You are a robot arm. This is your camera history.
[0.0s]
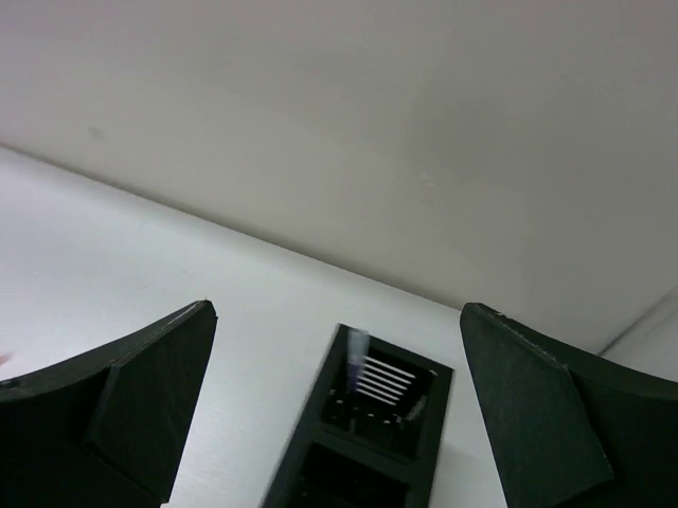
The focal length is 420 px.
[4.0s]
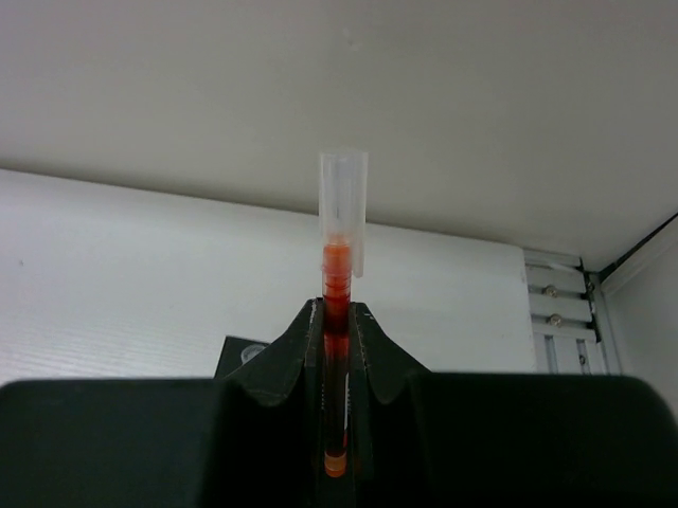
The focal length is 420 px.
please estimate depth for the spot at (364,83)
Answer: 26.9cm
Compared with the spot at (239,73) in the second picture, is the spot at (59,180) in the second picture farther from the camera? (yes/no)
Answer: yes
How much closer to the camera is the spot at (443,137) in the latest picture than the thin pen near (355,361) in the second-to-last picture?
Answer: 4.7cm
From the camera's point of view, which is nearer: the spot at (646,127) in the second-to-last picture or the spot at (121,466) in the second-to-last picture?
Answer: the spot at (121,466) in the second-to-last picture
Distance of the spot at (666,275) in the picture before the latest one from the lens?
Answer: 43.1cm
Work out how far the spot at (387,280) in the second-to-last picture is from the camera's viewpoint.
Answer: 57.0cm
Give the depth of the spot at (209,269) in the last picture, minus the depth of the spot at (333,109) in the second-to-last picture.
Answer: -5.7cm
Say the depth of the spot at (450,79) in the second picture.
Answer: 26.0cm
